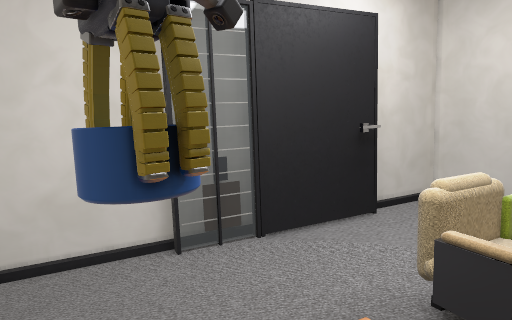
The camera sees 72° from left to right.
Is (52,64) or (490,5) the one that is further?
(490,5)

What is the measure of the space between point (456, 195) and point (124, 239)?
2.68 metres

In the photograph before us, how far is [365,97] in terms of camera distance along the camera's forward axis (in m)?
3.98

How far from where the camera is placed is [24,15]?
269.7 cm

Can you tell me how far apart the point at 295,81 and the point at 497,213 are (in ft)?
7.00

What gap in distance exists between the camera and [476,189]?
1.94 meters

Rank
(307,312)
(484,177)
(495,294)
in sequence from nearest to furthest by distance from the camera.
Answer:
(495,294)
(484,177)
(307,312)

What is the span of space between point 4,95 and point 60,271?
147.1 cm

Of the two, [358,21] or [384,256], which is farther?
[358,21]

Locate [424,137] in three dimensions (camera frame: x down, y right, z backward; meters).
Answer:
(-0.310, 2.322, -4.815)

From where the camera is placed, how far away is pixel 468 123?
4.45 metres

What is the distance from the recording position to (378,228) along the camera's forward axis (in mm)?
3685

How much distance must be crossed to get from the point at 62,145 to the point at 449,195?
2.84 metres

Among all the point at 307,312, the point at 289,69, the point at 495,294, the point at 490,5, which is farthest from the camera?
the point at 490,5

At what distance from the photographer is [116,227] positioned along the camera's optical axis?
3147 mm

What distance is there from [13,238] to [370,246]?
3028 millimetres

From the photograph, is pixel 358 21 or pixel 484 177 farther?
pixel 358 21

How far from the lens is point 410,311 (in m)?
2.15

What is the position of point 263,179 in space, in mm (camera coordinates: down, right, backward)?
(195, 75, -3491)

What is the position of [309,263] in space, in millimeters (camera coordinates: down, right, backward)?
(855, 442, -2888)

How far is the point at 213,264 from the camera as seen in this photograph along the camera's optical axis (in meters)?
2.94

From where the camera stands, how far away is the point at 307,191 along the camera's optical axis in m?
3.75

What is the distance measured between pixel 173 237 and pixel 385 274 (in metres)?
1.93
